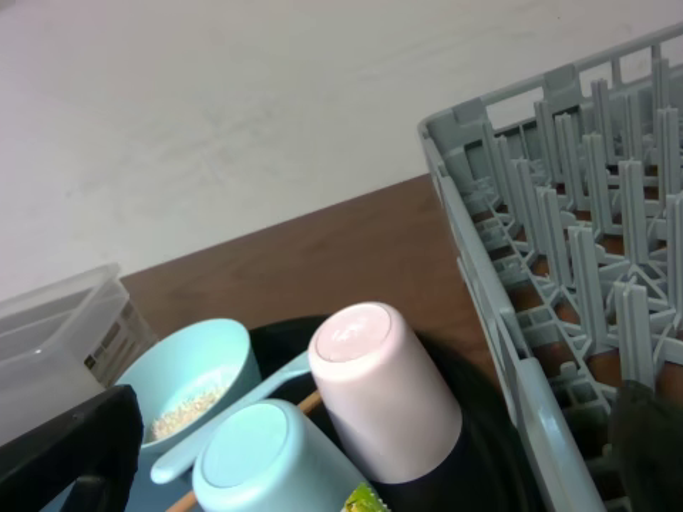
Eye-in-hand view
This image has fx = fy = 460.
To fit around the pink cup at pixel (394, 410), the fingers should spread 6cm.
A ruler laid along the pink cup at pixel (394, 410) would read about 10cm.
